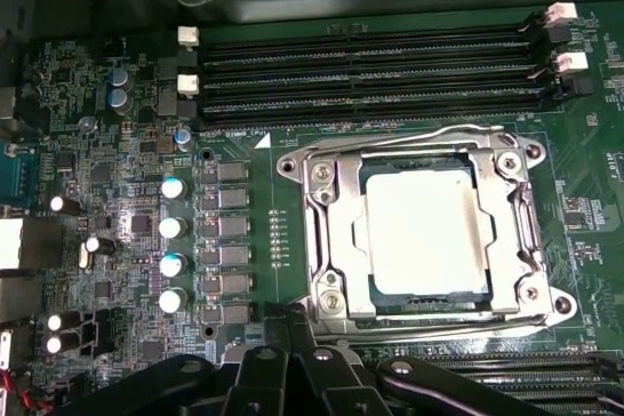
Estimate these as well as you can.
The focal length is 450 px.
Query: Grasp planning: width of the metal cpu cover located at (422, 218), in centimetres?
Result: about 8.3 centimetres
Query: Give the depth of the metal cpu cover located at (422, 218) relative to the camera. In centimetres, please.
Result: about 16.2 centimetres
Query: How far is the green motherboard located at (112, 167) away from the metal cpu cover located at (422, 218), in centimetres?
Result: about 12.1 centimetres
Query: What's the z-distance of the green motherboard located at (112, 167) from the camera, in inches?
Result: about 7.2 inches
